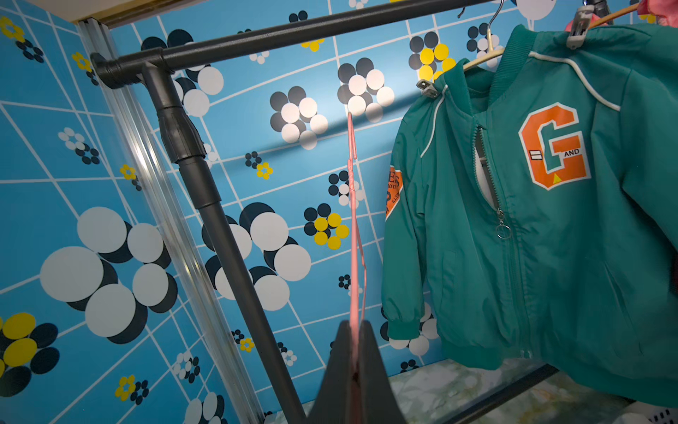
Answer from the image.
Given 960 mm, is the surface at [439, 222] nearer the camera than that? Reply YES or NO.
YES

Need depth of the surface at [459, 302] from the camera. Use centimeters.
39 cm or so.

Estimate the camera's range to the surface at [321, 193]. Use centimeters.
The camera is 59 cm from the surface at [321, 193].

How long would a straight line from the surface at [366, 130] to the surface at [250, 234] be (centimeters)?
~38 cm

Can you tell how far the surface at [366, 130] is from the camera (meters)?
0.57 m, roughly.

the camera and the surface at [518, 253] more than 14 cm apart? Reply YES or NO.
YES

